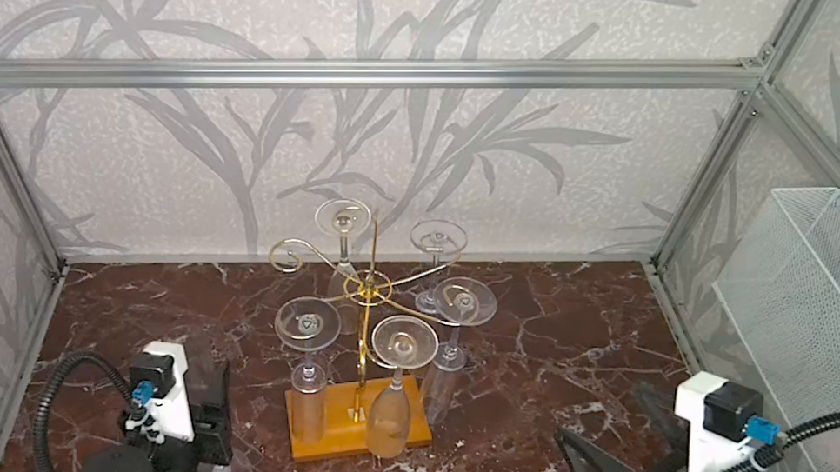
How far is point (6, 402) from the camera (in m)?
1.09
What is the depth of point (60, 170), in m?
1.12
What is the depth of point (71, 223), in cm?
121.2
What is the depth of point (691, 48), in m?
0.96
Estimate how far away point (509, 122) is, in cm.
106.5
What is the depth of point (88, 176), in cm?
112.7
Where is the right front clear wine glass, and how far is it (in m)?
(461, 302), 0.720 m
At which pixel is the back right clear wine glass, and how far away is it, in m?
(434, 238), 0.801 m
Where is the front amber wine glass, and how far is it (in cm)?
(403, 342), 68.9 cm
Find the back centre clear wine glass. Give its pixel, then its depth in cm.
(345, 217), 81.2 cm
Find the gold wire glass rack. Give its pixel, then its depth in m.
(368, 289), 0.760 m
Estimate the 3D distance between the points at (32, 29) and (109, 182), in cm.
27.5
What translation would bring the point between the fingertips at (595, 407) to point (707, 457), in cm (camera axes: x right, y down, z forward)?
4.2, 2.3, -10.2
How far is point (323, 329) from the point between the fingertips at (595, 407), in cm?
28.4
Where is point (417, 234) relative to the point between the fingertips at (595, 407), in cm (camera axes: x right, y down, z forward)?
-13.0, -18.5, 22.5
